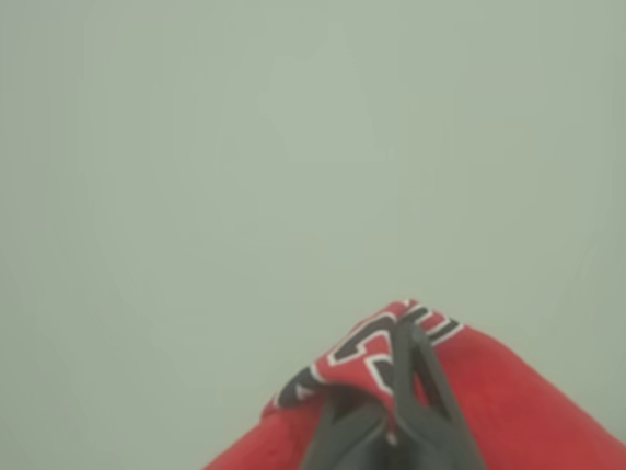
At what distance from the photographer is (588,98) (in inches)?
28.71

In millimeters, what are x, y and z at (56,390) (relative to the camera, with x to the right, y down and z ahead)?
(-233, 143, 513)

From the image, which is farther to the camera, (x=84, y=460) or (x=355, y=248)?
(x=355, y=248)

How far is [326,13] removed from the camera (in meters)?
0.619

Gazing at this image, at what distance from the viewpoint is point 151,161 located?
0.553 metres

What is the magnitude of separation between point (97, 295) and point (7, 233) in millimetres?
89

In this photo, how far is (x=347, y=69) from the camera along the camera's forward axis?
62.5cm

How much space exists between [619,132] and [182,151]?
2.005ft

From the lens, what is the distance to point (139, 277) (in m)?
0.544

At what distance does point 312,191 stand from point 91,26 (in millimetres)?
253

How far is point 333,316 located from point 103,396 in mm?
244

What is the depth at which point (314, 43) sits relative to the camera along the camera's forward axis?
0.613 m

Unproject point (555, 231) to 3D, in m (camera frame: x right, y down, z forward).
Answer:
(0.341, -0.008, 0.716)

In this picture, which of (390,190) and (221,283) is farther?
(390,190)

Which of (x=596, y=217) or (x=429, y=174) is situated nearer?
(x=429, y=174)

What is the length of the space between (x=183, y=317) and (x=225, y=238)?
0.091 metres

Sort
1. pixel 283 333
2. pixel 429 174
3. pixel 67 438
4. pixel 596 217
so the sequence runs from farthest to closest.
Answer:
pixel 596 217 > pixel 429 174 > pixel 283 333 > pixel 67 438

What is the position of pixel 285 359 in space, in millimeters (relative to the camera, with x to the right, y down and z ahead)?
(-30, 137, 588)

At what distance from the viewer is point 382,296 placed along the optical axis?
0.629 meters

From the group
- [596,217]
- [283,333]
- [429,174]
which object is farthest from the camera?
[596,217]

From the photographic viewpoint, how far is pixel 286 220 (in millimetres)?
595

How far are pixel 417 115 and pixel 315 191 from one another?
0.531 feet

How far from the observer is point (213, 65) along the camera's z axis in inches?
22.72
